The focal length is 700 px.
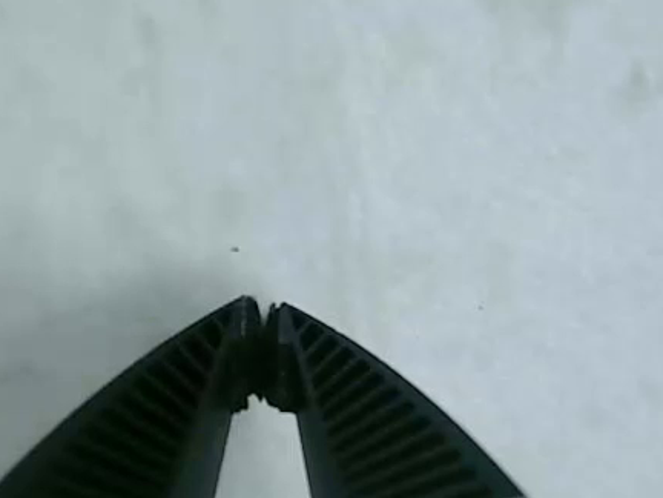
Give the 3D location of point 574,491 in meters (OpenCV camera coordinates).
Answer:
(0.049, 0.049, 0.147)

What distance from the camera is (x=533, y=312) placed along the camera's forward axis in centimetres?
14.5

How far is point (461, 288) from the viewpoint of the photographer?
0.141m

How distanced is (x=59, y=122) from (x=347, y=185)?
0.180ft

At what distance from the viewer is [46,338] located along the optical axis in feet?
0.404

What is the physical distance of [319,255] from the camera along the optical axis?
0.135 metres

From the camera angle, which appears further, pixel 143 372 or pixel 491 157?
pixel 491 157

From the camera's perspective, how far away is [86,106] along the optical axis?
124 millimetres

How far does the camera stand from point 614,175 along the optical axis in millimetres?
149

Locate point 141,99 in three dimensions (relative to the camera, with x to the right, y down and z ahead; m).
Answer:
(-0.035, -0.028, 0.126)

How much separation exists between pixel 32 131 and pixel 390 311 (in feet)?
0.245

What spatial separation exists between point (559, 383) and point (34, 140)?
0.369ft

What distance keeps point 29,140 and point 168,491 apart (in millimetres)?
70

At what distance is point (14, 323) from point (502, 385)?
9.4cm

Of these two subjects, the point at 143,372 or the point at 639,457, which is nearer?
the point at 143,372

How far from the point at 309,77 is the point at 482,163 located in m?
0.039

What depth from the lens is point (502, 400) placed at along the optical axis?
143 millimetres

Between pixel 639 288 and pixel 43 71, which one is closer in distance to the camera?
pixel 43 71

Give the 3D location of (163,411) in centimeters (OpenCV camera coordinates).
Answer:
(-2.4, 2.3, 9.8)

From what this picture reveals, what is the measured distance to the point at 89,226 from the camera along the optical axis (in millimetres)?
125

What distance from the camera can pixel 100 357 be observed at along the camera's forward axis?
12.5 cm
